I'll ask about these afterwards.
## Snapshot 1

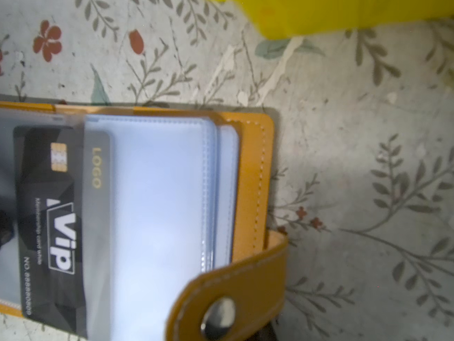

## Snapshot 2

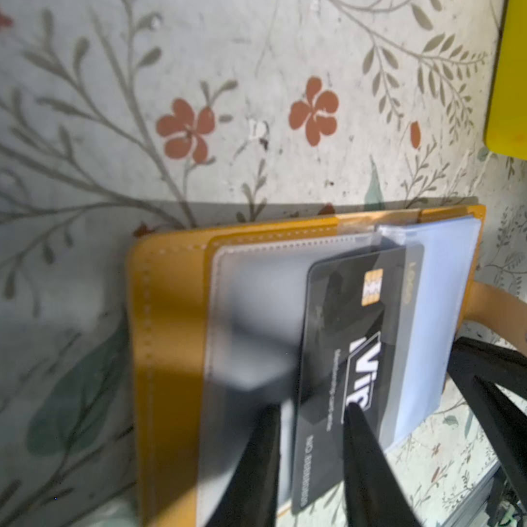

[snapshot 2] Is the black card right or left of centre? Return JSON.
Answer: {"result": "right"}
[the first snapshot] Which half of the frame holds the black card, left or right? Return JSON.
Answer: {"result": "left"}
